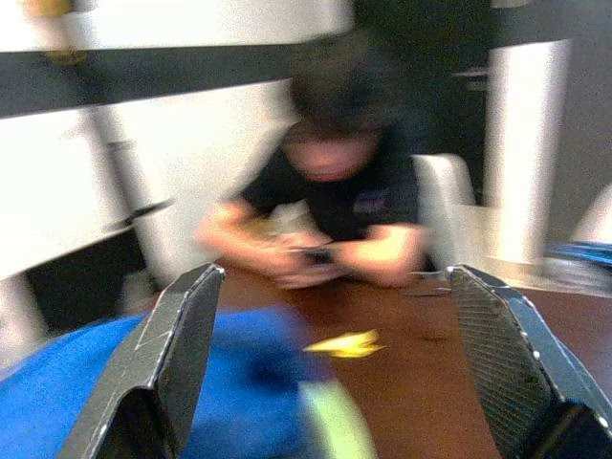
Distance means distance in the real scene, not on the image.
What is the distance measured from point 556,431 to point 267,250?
2.387 ft

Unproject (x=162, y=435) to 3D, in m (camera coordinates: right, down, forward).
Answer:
(-0.028, 0.039, 0.074)

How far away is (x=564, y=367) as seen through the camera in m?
0.070

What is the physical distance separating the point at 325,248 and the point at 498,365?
63.3 cm

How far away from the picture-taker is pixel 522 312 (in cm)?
8.0

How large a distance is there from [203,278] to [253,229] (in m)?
0.806

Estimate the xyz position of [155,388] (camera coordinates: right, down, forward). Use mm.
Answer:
(-26, 27, 67)

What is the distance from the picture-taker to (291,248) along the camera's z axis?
0.728m

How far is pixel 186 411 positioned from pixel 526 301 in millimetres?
75

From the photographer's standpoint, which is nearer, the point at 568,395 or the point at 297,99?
the point at 568,395

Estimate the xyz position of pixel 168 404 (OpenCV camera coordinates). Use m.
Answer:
(-0.026, 0.032, 0.072)

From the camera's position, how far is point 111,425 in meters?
0.061

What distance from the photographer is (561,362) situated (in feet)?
0.231

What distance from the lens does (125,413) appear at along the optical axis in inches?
2.55

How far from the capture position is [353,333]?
57.0cm

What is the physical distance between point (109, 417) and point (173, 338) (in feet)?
0.056

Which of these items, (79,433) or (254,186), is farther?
(254,186)

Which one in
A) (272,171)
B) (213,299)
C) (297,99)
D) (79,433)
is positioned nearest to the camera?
(79,433)

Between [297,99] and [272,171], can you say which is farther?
[272,171]

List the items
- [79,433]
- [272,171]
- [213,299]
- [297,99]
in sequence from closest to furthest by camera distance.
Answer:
1. [79,433]
2. [213,299]
3. [297,99]
4. [272,171]

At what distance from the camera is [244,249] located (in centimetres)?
81.2

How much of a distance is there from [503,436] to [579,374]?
0.073 ft

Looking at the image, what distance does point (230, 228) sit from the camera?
0.885 metres
